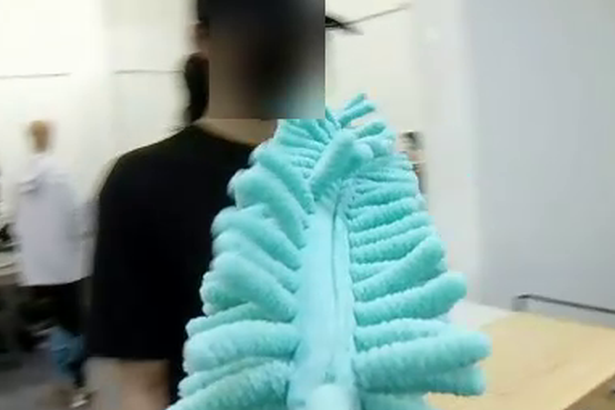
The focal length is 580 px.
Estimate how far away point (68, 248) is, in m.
2.98
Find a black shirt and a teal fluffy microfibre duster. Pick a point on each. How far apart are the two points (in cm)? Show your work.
Black shirt: at (163, 193), depth ≈ 69.8 cm
Teal fluffy microfibre duster: at (321, 343), depth ≈ 10.2 cm
Difference in the image plane ≈ 18.4 cm
Depth difference = 69.8 - 10.2 = 59.6 cm
Straight-line distance = √(difference in the image plane² + depth difference²) = √(18.4² + 59.6²) = 62.4 cm
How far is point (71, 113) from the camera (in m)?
5.59
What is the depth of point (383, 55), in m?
3.88
